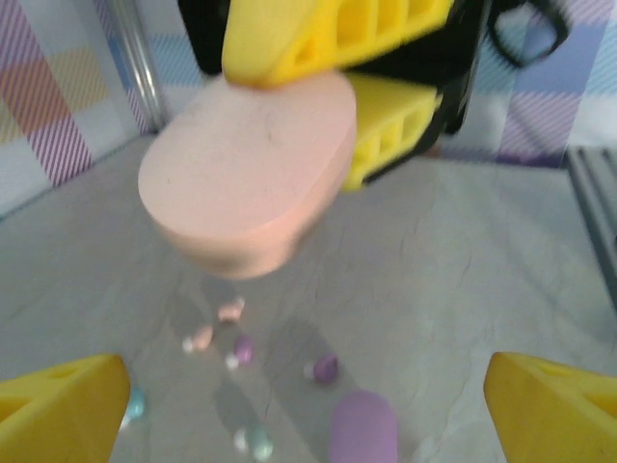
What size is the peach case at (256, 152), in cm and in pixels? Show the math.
True span ≈ 5.1 cm
Opposite edges: (183, 253), (312, 76)
Apparent span = √((312 - 183)² + (253 - 76)²) = 219 px
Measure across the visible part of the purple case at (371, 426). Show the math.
True span ≈ 4.0 cm
Opposite edges: (332, 426), (396, 426)
Apparent span = 396 - 332 = 64 px
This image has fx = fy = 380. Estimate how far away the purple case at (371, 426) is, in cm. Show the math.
Distance = focal length · true span / apparent span = 380 · 4.0 / 64 = 23.8 cm
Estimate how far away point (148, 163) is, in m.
0.080
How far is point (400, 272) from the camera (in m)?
0.370
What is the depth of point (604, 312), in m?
0.312
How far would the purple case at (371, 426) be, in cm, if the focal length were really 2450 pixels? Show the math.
Distance = focal length · true span / apparent span = 2450 · 4.0 / 64 = 153.1 cm
